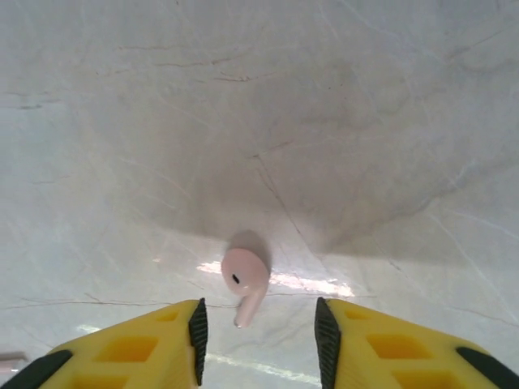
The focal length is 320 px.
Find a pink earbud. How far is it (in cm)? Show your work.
Location: (245, 279)
Opposite edges: (229, 289), (269, 279)
Span in the image = sqrt((269 - 229)^2 + (289 - 279)^2) = 41 px
Real span: about 1.5 cm
Depth = focal length * real span / span in the image = 320 * 1.5 / 41 = 11.7 cm
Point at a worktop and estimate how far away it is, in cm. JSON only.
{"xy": [365, 121], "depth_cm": 9.5}
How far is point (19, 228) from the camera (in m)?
0.127
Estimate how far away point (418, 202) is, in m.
0.100
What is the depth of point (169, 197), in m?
0.112
